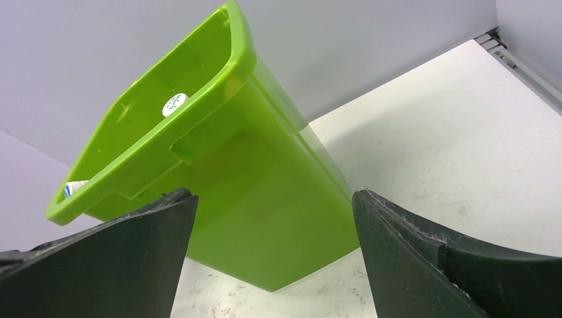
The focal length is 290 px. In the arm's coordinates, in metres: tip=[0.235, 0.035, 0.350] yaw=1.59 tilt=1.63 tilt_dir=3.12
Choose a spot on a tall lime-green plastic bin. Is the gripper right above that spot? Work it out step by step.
Tall lime-green plastic bin: pixel (232, 148)
Going straight down, the gripper lands: below the picture
Offset right in the picture ≈ -0.088 m
Offset up in the picture ≈ 0.128 m
Picture right, in the arm's axes = (cos(yaw), sin(yaw)) = (cos(1.59), sin(1.59)) = (-0.019, 1.000)
Picture up, in the arm's axes = (-sin(yaw), cos(yaw)) = (-1.000, -0.019)
Move = offset right · picture right + offset up · picture up = -0.088 · (-0.019, 1.000) + 0.128 · (-1.000, -0.019) = (-0.126, -0.090) m
New position = tip + move = (0.235, 0.035) + (-0.126, -0.090) = (0.109, -0.055) m
Length of the move = √((-0.126)² + (-0.090)²) = 0.155 m
Lined up (within 0.02 m)? 0.155 ≥ 0.02, so no
